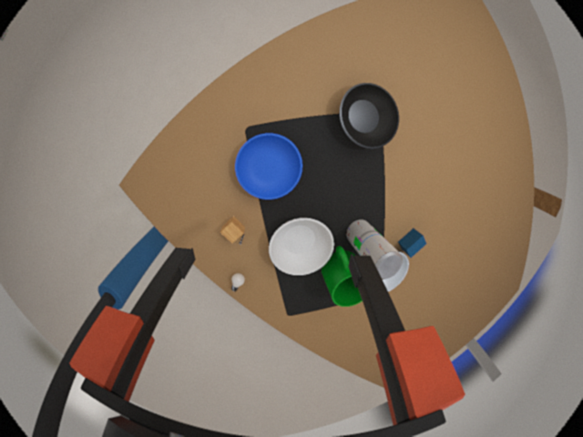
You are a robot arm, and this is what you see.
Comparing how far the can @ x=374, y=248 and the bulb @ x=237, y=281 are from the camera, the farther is the bulb.
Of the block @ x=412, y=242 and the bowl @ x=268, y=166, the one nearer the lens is the bowl.
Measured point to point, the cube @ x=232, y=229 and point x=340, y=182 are 21 cm apart.
